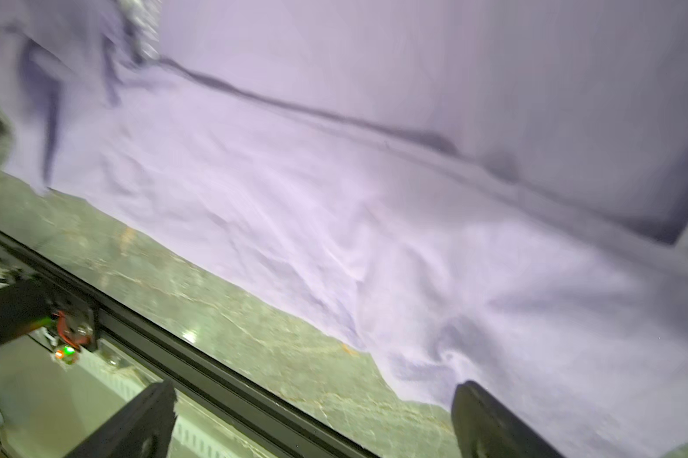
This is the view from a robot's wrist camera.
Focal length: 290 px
Should you shift left or right to be lined up with the fabric at x=477, y=281? Answer: right
Along the gripper's pointing direction, how far is the fingertip plane from the fabric at x=477, y=281 in mm? Number only. Answer: 80
